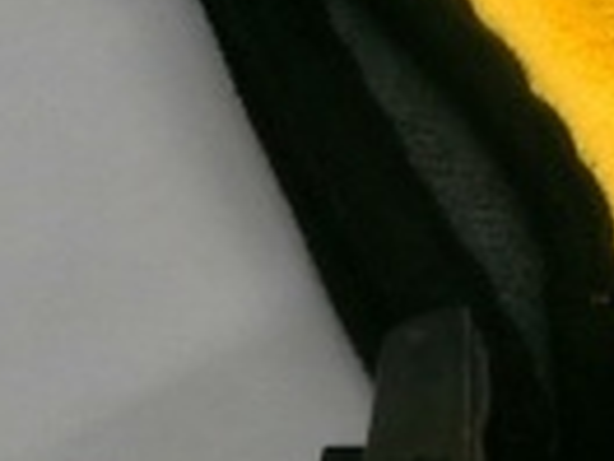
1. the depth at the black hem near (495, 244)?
10.2 centimeters
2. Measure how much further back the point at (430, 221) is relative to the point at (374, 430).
2.5 centimeters
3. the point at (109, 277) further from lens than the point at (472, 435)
yes
